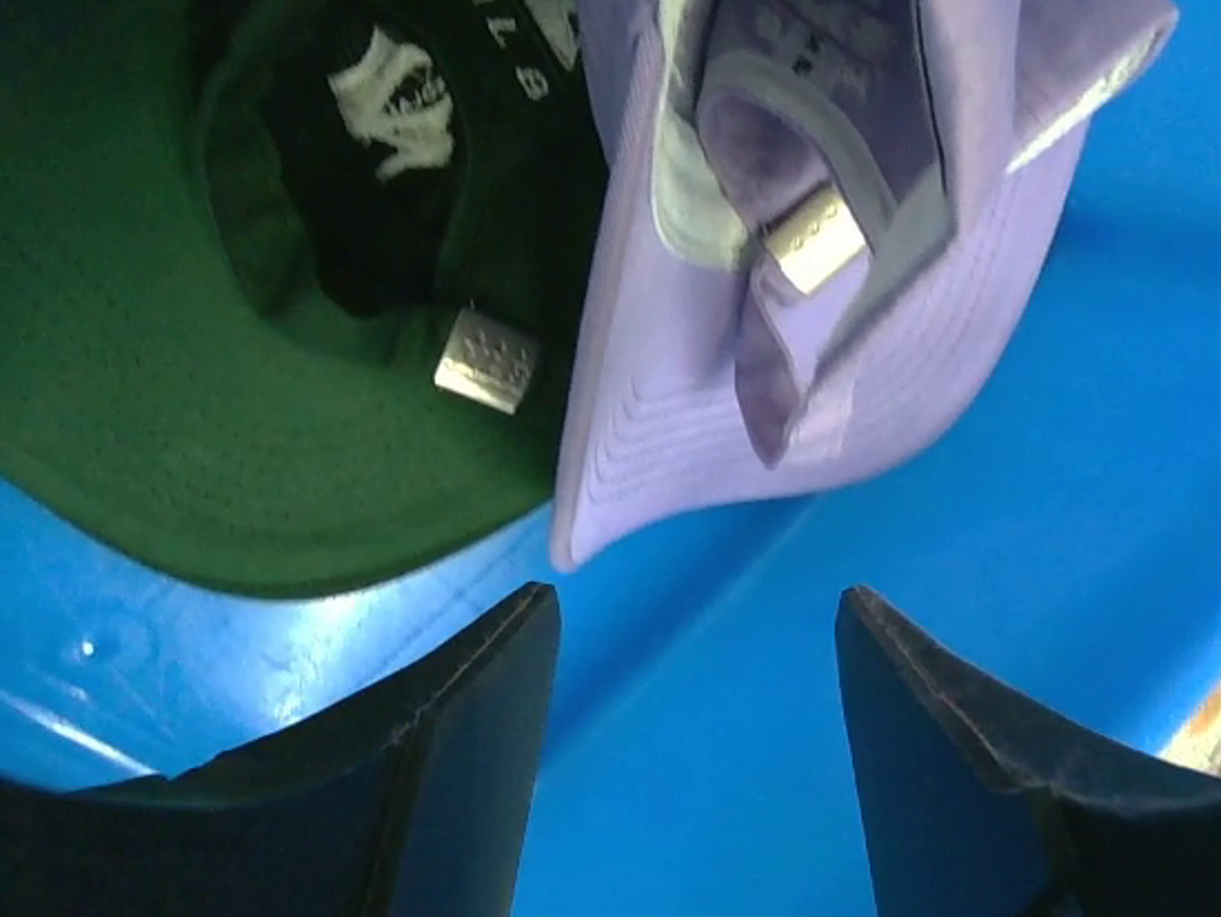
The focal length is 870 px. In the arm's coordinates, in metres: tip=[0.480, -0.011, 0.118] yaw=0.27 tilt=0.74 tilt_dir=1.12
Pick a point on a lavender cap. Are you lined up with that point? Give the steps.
Lavender cap: pixel (889, 285)
Where the gripper would land if lowered straight down: (583, 519)
Offset right in the picture: about 0.029 m
Offset up in the picture: about 0.054 m
Picture right, in the arm's axes = (cos(yaw), sin(yaw)) = (cos(0.27), sin(0.27)) = (0.964, 0.267)
Picture up, in the arm's axes = (-sin(yaw), cos(yaw)) = (-0.267, 0.964)
Move = offset right * picture right + offset up * picture up = 0.029 * (0.964, 0.267) + 0.054 * (-0.267, 0.964) = (0.014, 0.060) m
New position = tip + move = (0.480, -0.011) + (0.014, 0.060) = (0.494, 0.049) m
Distance to move = sqrt(0.014^2 + 0.060^2) = 0.062 m
Lined up (within 0.02 m)? 0.062 >= 0.02, so no
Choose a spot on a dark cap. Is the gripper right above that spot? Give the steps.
Dark cap: pixel (267, 396)
Where the gripper would land if lowered straight down: (583, 519)
Offset right in the picture: about -0.055 m
Offset up in the picture: about 0.027 m
Picture right, in the arm's axes = (cos(yaw), sin(yaw)) = (cos(0.27), sin(0.27)) = (0.964, 0.267)
Picture up, in the arm's axes = (-sin(yaw), cos(yaw)) = (-0.267, 0.964)
Move = offset right * picture right + offset up * picture up = -0.055 * (0.964, 0.267) + 0.027 * (-0.267, 0.964) = (-0.060, 0.011) m
New position = tip + move = (0.480, -0.011) + (-0.060, 0.011) = (0.420, 0.000) m
Distance to move = sqrt((-0.060)^2 + 0.011^2) = 0.061 m
Lined up (within 0.02 m)? 0.061 >= 0.02, so no
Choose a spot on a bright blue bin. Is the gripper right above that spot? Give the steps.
Bright blue bin: pixel (1155, 440)
Where the gripper would land if lowered straight down: (583, 519)
Offset right in the picture: about 0.170 m
Offset up in the picture: about 0.000 m
Picture right, in the arm's axes = (cos(yaw), sin(yaw)) = (cos(0.27), sin(0.27)) = (0.964, 0.267)
Picture up, in the arm's axes = (-sin(yaw), cos(yaw)) = (-0.267, 0.964)
Move = offset right * picture right + offset up * picture up = 0.170 * (0.964, 0.267) + 0.000 * (-0.267, 0.964) = (0.164, 0.045) m
New position = tip + move = (0.480, -0.011) + (0.164, 0.045) = (0.644, 0.034) m
Distance to move = sqrt(0.164^2 + 0.045^2) = 0.170 m
Lined up (within 0.02 m)? 0.170 >= 0.02, so no
